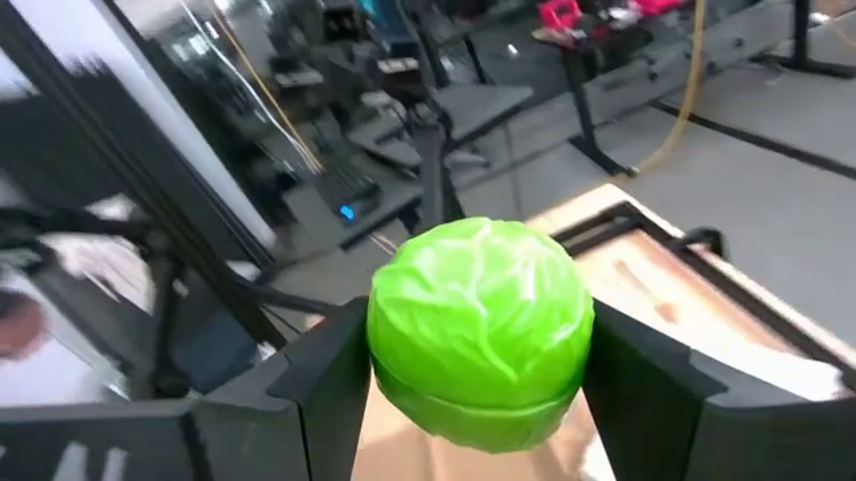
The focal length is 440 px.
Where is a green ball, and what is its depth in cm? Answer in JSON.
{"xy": [483, 309], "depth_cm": 8.2}
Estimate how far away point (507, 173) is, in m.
3.151
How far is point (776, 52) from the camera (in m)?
2.952
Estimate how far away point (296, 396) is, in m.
0.061
